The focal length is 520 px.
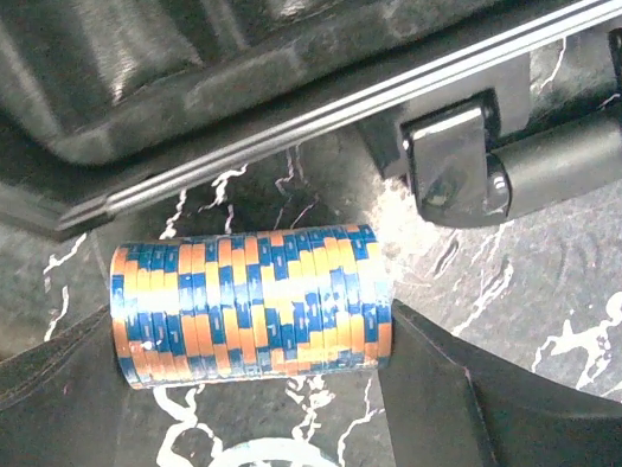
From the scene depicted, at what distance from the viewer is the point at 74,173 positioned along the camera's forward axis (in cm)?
11.0

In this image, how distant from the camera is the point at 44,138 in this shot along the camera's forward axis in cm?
11.1

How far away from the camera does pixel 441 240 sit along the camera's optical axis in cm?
17.7

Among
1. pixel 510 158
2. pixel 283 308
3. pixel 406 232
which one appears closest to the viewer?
pixel 283 308

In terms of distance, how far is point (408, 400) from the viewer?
0.283 ft

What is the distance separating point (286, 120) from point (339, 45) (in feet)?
0.068

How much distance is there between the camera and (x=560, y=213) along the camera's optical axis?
0.176 meters

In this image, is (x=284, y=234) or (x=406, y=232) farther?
(x=406, y=232)

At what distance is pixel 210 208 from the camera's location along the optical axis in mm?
164

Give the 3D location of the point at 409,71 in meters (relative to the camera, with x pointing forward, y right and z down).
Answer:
(0.101, 0.019, -0.031)

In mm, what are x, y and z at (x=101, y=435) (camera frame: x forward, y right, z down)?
(81, -35, 33)

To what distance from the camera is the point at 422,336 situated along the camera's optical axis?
10.7cm

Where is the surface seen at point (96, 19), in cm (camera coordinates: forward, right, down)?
(12.5, -5.4, -5.4)

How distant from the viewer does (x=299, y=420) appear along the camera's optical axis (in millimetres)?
206

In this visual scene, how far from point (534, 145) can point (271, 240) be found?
0.251ft

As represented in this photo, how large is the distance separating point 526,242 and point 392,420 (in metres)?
0.107

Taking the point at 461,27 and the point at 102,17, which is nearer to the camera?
the point at 461,27

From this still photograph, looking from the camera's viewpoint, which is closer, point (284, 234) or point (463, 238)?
point (284, 234)

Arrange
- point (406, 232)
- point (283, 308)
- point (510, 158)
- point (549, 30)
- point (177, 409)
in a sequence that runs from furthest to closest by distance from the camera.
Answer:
1. point (177, 409)
2. point (406, 232)
3. point (510, 158)
4. point (283, 308)
5. point (549, 30)

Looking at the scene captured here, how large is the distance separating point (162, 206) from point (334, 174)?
0.056 meters

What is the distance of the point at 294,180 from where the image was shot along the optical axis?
0.535ft

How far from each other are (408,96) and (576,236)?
109 millimetres

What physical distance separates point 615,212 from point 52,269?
7.46 inches
